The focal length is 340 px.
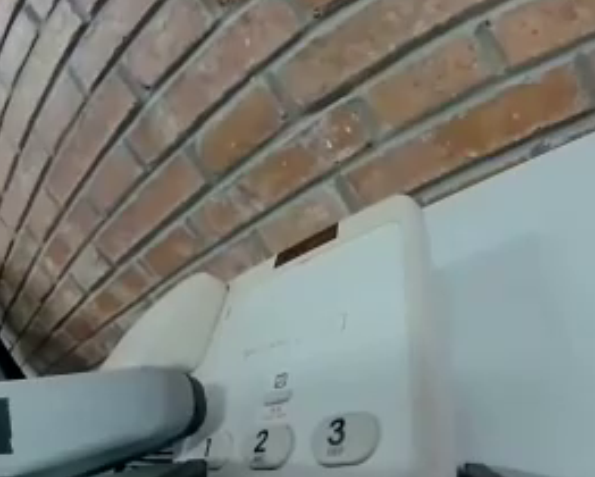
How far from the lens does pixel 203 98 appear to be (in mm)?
347

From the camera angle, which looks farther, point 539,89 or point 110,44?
point 110,44

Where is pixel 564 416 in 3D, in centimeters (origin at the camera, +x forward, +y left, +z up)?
(12.4, -13.0, -8.3)

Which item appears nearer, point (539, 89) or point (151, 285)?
point (539, 89)

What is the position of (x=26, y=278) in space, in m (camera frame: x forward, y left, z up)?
(0.613, 0.559, -0.062)

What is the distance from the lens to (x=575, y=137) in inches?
10.03

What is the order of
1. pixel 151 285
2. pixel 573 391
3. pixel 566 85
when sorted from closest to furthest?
pixel 573 391 → pixel 566 85 → pixel 151 285

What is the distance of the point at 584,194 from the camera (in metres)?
0.202

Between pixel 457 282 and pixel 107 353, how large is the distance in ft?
2.252

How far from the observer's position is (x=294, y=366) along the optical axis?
0.098 metres

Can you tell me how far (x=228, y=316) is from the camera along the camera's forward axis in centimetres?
12.9

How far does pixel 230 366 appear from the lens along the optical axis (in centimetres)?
11.2

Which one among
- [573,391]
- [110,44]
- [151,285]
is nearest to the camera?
[573,391]

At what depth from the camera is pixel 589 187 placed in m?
0.202

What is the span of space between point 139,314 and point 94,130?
298mm

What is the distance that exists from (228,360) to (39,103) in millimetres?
495

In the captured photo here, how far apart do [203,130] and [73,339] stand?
0.591 metres

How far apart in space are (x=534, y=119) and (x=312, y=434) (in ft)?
1.041

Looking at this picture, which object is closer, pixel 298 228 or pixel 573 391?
pixel 573 391

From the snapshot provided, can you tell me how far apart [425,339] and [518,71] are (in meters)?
0.285

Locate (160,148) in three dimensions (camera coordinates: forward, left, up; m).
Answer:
(0.388, 0.158, 0.106)

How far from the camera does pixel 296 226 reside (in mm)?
383

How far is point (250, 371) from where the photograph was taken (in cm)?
10.6
